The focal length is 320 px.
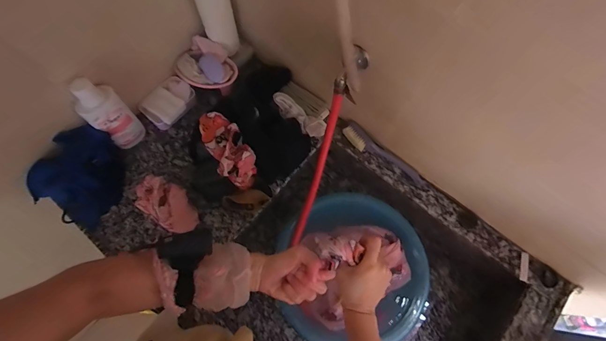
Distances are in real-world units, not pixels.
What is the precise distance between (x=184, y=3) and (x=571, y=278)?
3.315 feet

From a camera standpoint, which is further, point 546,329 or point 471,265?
point 471,265

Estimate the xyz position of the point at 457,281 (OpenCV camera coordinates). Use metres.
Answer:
(0.409, 0.293, 0.865)

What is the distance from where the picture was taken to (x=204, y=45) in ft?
2.60

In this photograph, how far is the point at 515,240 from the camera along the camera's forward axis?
2.326 feet

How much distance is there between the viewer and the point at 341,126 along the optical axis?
81.3cm

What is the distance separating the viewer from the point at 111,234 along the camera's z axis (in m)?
0.70

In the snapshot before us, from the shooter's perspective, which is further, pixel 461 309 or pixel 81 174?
pixel 461 309

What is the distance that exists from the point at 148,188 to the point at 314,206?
1.243 ft

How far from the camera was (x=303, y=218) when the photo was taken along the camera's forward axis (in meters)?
0.76

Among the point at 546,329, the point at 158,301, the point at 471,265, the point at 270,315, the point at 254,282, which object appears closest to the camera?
the point at 158,301

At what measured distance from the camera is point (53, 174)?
0.65 metres

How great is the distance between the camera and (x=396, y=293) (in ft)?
2.53

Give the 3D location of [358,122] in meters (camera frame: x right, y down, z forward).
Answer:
(0.133, -0.115, 0.775)

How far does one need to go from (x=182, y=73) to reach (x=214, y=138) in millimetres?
222

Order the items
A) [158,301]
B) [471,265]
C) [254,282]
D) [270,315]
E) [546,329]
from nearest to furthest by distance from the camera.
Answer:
[158,301] < [254,282] < [546,329] < [270,315] < [471,265]

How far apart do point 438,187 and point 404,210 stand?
8.79 inches

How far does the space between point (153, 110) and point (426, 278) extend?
0.77 m

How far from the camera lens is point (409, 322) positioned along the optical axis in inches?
28.15

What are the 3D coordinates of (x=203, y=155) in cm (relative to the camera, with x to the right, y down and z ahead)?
(-22.7, -3.4, 72.1)

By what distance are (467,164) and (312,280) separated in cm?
42.5

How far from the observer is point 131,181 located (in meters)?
0.76

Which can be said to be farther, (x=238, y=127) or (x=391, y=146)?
(x=391, y=146)
